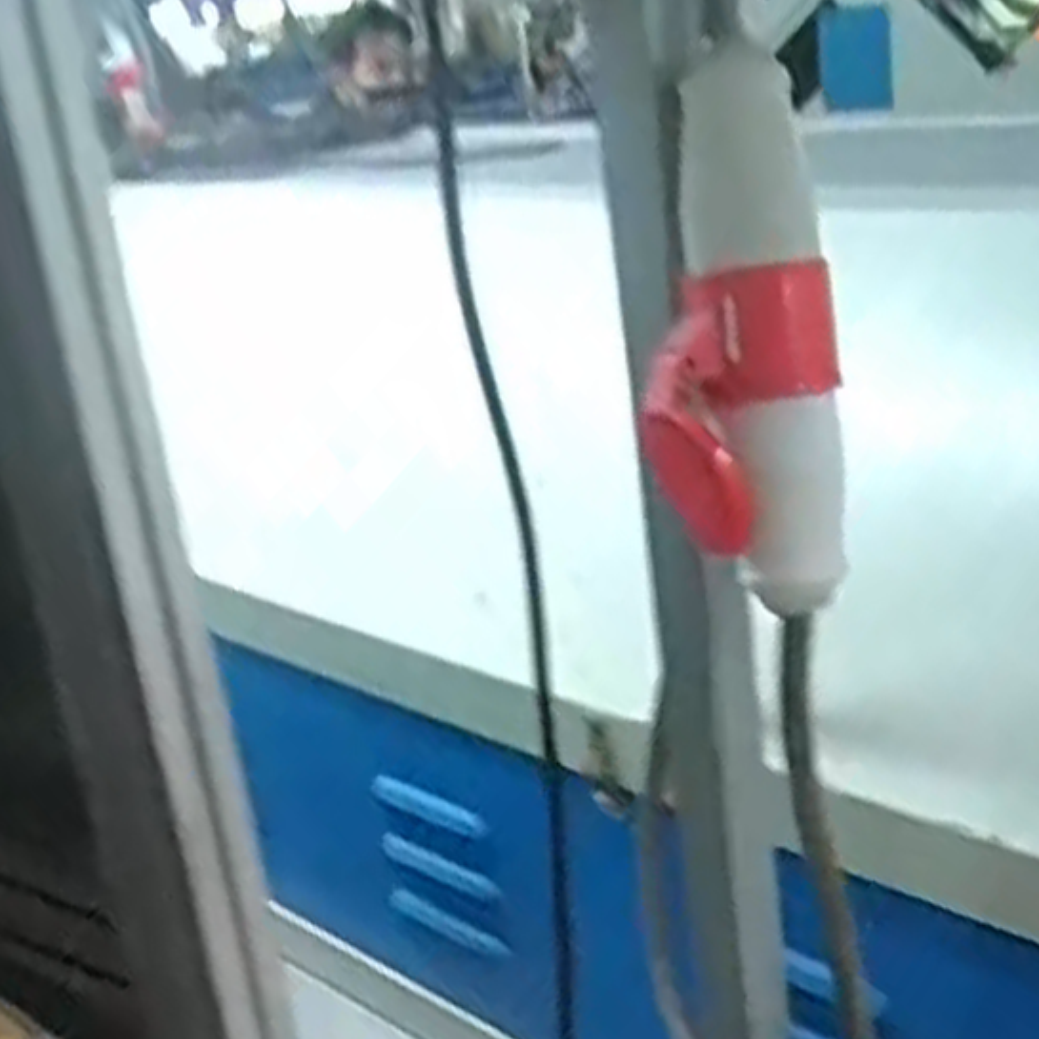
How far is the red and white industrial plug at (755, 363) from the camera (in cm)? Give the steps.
Edges: (752, 42), (752, 590)
Real size ≈ 19.5 cm
Apparent size = 590 - 42 = 548 px
Focal length ≈ 1510 px
Distance = focal length × real size / apparent size = 1510 × 19.5 / 548 = 53.7 cm
